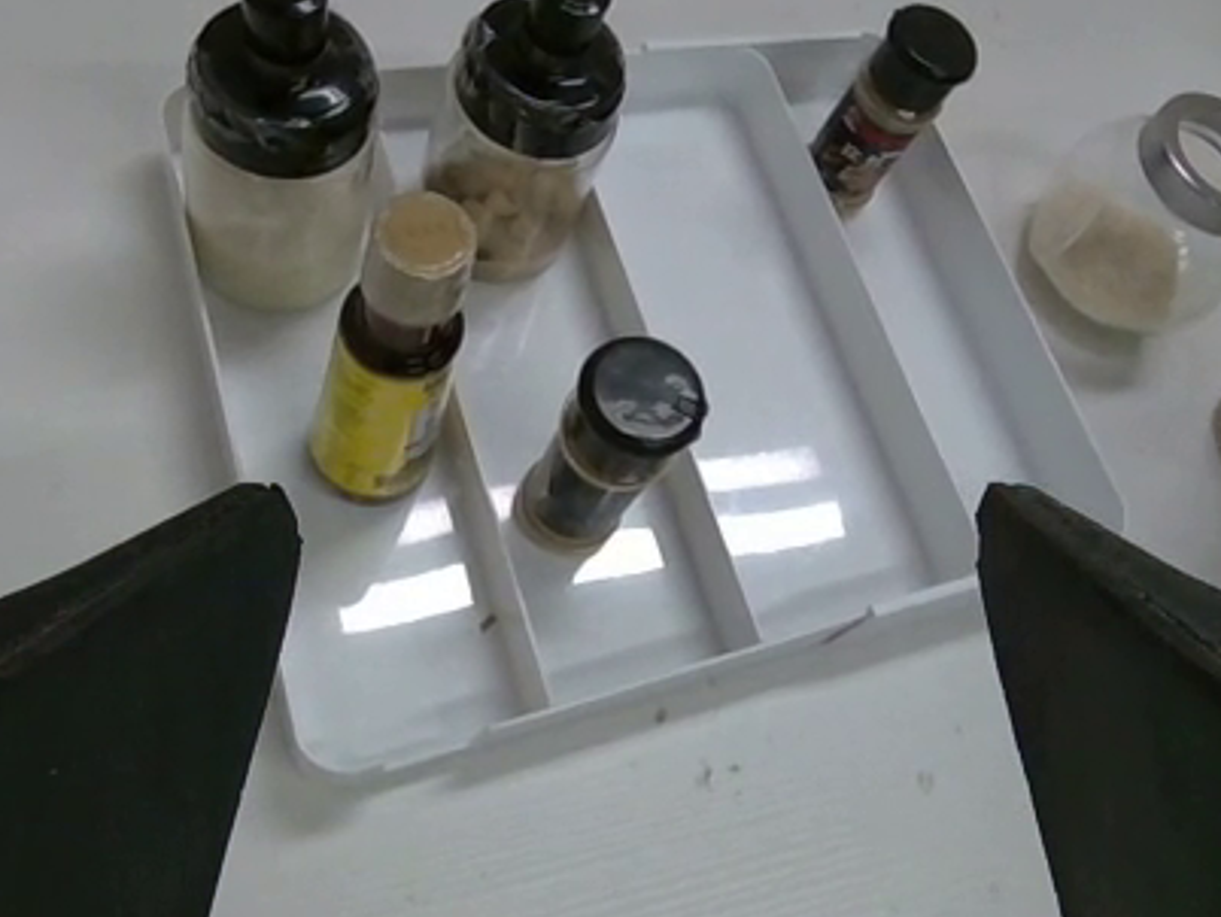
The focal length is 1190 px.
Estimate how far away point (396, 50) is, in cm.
52.9
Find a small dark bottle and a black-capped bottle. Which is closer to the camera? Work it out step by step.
Small dark bottle: at (924, 59), depth ~ 47.8 cm
Black-capped bottle: at (520, 147), depth ~ 41.0 cm
Depths: 41.0 < 47.8
Closer: black-capped bottle
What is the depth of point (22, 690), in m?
0.087
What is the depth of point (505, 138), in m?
0.409
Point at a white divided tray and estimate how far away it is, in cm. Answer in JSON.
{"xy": [848, 344], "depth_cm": 52.2}
